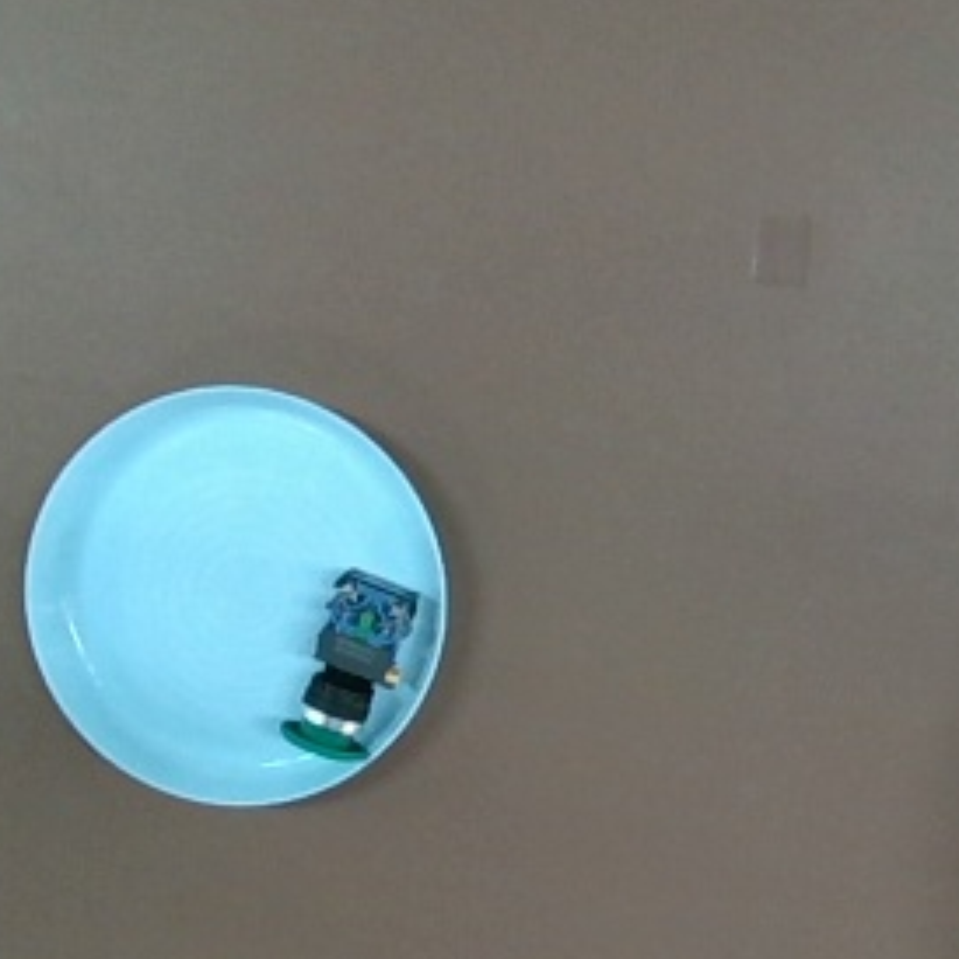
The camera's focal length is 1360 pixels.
true width of the blue plate = 7.2 in.
camera-to-blue plate distance = 23.6 in.
